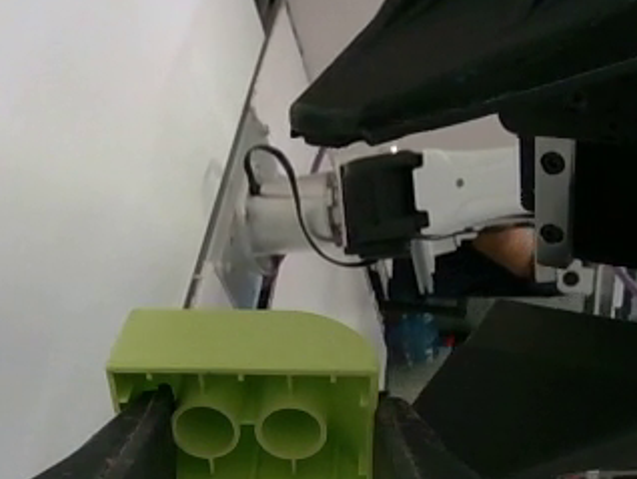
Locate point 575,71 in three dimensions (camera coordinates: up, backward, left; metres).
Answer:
(0.025, -0.119, -0.038)

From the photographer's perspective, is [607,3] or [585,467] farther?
[585,467]

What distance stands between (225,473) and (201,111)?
510 millimetres

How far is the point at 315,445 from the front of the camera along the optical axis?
0.447ft

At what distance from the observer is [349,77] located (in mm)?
121

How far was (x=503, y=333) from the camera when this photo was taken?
0.19 meters

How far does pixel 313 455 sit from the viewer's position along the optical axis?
0.475 ft

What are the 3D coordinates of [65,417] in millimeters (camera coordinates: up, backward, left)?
(-91, -392, 129)

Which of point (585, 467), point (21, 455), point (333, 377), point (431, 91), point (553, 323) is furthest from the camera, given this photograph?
point (21, 455)

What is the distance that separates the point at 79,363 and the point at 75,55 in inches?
6.85

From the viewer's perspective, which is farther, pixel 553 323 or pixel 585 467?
pixel 553 323

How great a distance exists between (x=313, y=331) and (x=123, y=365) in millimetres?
35

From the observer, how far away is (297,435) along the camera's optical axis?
14.0cm

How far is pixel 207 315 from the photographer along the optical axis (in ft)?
0.49

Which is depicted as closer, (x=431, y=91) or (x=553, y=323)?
(x=431, y=91)

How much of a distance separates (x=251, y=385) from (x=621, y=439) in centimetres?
7.9

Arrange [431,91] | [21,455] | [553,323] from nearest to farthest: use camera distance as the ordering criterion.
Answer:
[431,91], [553,323], [21,455]

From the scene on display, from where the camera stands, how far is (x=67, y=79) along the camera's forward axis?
43.8 cm

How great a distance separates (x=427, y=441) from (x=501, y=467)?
0.05 metres

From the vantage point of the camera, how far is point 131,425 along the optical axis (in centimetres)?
12.1

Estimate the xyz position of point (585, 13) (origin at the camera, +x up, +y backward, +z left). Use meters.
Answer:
(0.033, -0.118, -0.039)

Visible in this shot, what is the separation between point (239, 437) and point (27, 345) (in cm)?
26.5

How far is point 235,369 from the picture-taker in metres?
0.13
